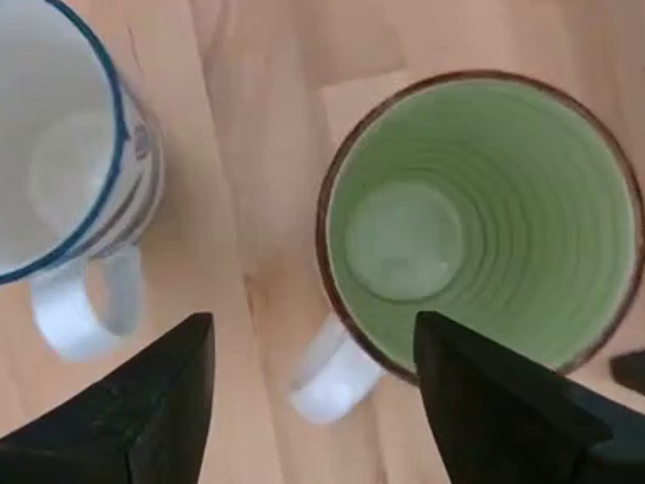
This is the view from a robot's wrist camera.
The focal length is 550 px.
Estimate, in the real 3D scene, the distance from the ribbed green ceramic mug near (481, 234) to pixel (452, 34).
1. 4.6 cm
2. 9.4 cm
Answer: 2
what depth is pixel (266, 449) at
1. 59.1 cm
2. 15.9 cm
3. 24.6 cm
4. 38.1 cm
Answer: 3
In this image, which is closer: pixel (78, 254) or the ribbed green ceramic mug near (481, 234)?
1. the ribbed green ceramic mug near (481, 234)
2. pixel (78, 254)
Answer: 2
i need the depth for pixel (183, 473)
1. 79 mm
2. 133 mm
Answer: 1
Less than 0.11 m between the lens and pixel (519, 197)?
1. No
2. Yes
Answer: 1
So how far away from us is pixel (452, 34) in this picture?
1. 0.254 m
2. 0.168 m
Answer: 1
